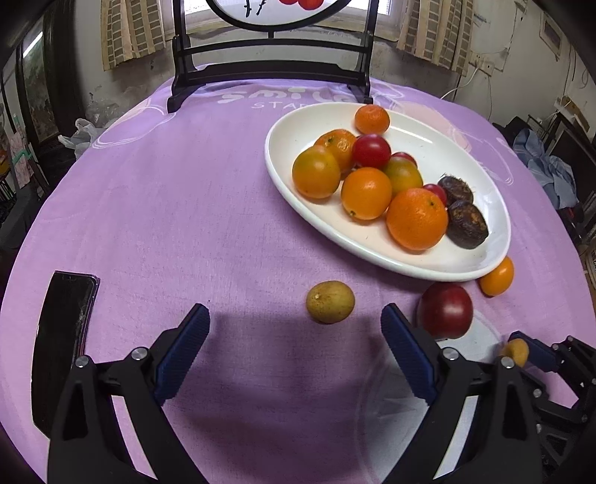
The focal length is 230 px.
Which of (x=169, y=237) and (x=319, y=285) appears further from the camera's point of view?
(x=169, y=237)

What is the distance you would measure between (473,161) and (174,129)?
396 mm

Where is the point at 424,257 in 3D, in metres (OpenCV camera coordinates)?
(0.098, 0.009, 0.153)

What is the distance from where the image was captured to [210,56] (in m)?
0.706

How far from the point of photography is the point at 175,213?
0.172 meters

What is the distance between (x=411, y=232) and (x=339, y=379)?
102 millimetres

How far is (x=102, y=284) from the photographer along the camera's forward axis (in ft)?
0.432

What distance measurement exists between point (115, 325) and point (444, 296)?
0.215 meters

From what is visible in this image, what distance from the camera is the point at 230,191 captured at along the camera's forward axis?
188 mm

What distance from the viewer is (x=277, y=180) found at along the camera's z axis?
0.149m

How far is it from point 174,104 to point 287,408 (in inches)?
17.70

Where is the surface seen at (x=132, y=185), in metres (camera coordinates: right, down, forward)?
(-0.170, -0.063, 0.191)

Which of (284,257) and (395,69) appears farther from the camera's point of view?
(395,69)

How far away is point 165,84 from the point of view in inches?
15.71

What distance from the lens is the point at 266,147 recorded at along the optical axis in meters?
0.171

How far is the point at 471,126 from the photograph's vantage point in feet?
1.126

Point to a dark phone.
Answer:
(63, 335)

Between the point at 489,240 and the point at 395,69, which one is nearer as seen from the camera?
the point at 489,240
